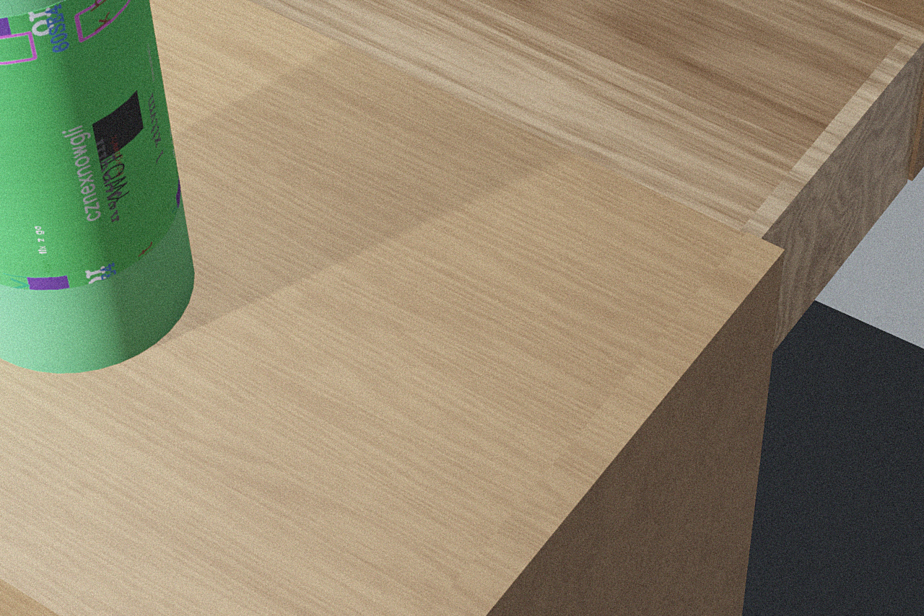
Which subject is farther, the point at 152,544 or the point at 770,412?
the point at 770,412

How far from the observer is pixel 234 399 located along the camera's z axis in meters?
0.731

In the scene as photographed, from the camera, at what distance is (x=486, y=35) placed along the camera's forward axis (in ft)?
3.307

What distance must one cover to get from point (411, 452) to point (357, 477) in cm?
1.9

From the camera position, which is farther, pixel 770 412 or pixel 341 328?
pixel 770 412

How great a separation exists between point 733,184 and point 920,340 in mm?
1562

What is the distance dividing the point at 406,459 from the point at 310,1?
1.192ft

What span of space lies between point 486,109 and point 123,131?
12.61 inches

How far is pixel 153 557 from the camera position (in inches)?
27.25

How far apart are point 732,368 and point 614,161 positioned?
201 mm

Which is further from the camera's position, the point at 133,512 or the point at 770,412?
the point at 770,412

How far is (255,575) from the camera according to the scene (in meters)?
0.687

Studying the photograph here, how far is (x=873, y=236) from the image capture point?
255.9cm

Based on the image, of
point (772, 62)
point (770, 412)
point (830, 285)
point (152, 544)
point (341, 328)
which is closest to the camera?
point (152, 544)

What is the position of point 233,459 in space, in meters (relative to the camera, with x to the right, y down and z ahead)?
(-0.070, 0.047, 0.715)

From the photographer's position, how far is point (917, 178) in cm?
261.6

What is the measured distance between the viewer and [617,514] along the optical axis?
73.8 centimetres

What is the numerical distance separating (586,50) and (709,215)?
0.354ft

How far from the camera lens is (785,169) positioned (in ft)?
3.118

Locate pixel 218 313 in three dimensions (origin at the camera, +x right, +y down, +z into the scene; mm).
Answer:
(-79, 2, 755)

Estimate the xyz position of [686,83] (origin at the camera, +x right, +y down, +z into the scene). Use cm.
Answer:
(9.4, -9.4, 97.6)

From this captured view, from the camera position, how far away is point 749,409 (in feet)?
2.664

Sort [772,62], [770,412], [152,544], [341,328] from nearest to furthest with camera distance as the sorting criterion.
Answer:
[152,544] < [341,328] < [772,62] < [770,412]
